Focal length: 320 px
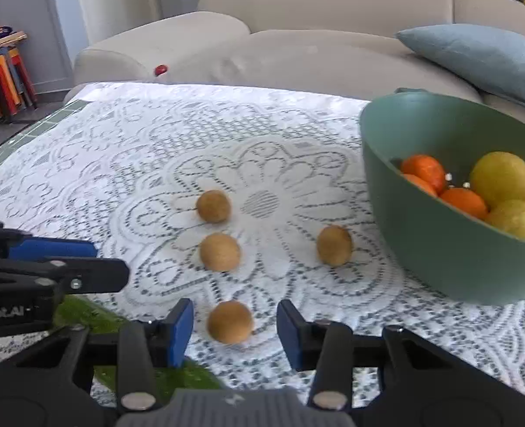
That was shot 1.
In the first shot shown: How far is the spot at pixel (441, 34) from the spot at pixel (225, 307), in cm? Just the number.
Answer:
70.5
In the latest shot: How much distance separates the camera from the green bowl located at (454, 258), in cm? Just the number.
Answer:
14.7
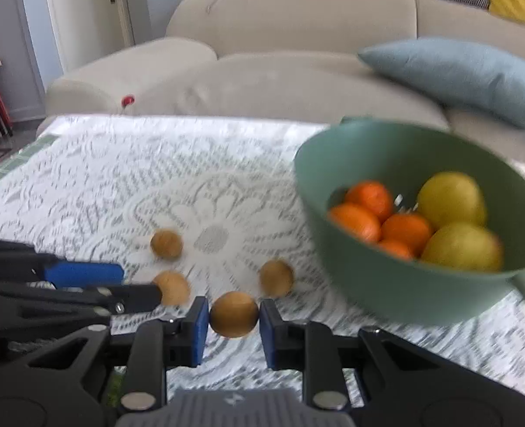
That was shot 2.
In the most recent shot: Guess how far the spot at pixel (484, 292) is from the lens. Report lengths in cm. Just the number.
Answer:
13.8
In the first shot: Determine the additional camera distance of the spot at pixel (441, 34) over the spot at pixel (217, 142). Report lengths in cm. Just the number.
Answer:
17.8
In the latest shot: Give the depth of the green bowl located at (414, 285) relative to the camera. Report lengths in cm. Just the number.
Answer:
14.8
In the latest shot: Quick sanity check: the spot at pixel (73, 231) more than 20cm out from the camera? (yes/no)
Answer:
Yes
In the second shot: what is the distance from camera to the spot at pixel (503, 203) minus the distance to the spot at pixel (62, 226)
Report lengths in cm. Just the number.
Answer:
-9.4
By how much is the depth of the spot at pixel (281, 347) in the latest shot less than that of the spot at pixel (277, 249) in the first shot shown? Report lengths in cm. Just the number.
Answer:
14.1
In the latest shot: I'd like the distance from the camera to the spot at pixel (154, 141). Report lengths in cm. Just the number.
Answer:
47.9
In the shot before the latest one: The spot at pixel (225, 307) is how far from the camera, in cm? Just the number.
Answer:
17.4
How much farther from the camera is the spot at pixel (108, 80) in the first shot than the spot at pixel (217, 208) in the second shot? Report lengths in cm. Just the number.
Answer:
42.7
